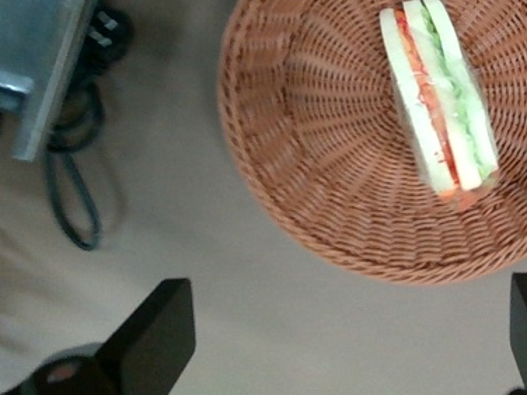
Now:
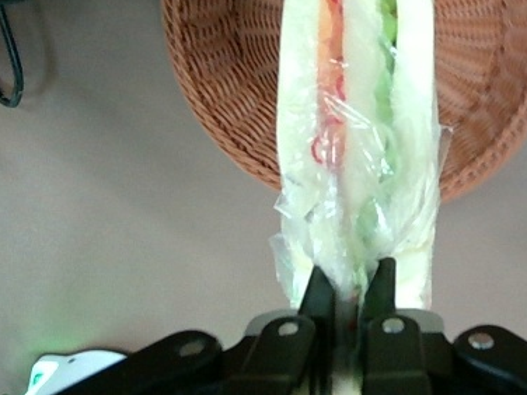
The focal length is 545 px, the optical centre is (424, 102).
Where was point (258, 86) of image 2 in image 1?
[325, 177]
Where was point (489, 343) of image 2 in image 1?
on the gripper
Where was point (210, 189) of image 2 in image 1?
[296, 288]
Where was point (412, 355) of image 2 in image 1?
on the gripper
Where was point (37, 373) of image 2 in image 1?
out of view
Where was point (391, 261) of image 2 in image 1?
moved
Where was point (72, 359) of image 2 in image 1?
out of view
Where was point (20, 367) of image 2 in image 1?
out of view
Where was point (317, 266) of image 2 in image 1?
moved
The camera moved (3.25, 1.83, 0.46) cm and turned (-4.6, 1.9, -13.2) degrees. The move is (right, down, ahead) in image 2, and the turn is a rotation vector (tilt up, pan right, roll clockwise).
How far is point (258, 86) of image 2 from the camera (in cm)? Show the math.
Same point in image 1: (325, 177)
Lens distortion: small
Without the rotation = (325, 177) rotated by (4.6, -1.9, 13.2) degrees = (297, 107)
Disparity in x = 297 - 258 = 39 px
Pixels from centre = 297 - 424 = -127 px
Depth = (focal length × move right - pixels from centre × move ahead) / disparity = (545 × 3.25 - (-127) × 0.46) / 39 = (1771.25 - (-58.42)) / 39 = 1829.67 / 39 = 46.9 cm
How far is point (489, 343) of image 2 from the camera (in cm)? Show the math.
Same point in image 1: it moves with the camera, so can't triangulate
Estimated depth ≈ 10.7 cm
